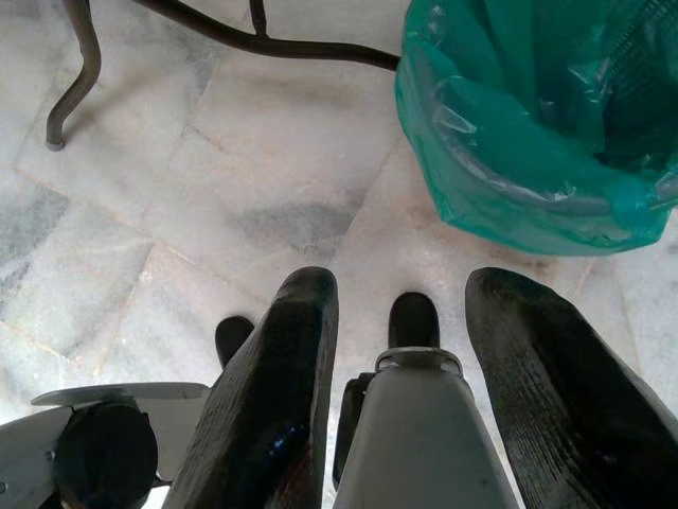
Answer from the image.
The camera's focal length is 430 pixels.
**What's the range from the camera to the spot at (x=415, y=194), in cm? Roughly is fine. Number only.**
63

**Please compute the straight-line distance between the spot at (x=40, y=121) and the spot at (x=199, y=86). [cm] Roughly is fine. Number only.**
31

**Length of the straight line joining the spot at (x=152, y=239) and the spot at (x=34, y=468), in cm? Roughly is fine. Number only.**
47

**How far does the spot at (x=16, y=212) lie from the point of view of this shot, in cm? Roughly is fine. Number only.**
74

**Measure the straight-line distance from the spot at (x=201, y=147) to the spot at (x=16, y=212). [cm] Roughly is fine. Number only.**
36

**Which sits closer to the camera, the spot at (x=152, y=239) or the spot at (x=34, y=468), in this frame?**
spot at (x=34, y=468)

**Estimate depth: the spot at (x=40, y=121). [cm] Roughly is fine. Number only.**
75

